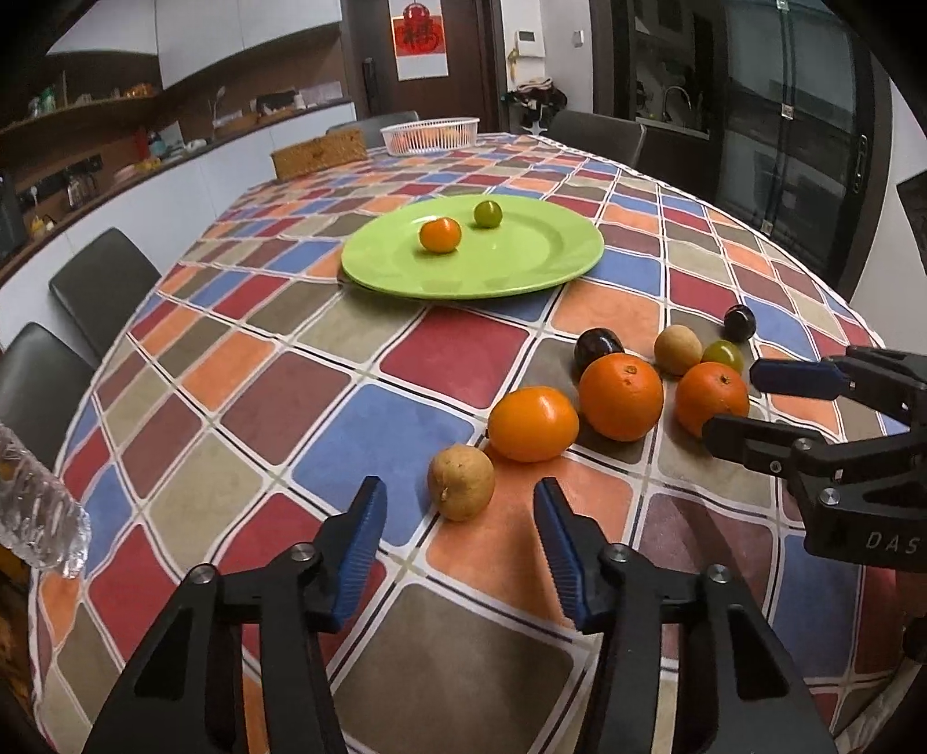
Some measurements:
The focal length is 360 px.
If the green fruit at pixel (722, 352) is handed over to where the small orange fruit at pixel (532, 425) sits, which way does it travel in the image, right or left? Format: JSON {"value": "left"}
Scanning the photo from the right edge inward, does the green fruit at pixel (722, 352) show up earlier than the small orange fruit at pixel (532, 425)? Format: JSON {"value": "yes"}
